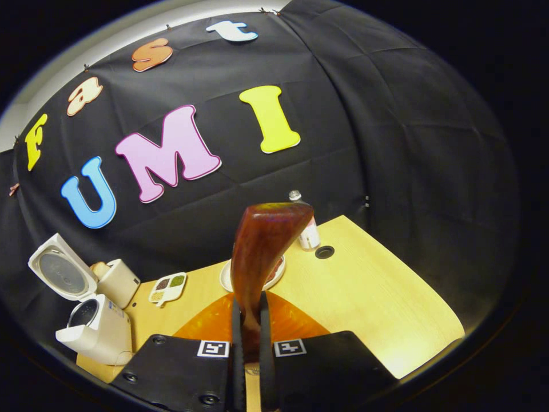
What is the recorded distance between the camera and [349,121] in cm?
69.0

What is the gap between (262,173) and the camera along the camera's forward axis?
0.669 meters

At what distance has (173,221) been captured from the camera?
63.7cm

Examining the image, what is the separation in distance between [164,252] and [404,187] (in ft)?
3.425

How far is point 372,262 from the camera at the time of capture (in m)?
0.377

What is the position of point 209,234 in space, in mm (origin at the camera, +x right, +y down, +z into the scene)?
(-258, 131, 689)

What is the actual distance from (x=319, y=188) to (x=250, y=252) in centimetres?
69.3

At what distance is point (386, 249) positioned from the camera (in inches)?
15.56

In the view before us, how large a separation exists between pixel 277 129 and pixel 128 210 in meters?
0.694

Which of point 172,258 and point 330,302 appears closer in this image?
point 330,302

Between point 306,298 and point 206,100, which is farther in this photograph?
point 206,100

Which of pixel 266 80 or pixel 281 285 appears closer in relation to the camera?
pixel 281 285

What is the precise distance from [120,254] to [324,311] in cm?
87.0

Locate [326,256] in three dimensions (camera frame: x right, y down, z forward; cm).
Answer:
(14.2, 15.1, 46.3)

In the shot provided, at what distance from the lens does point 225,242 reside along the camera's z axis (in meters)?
0.713

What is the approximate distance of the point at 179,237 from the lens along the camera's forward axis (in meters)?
0.660

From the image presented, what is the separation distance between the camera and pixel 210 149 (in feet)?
1.969

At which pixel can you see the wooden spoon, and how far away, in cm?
[260,252], 8.6 cm
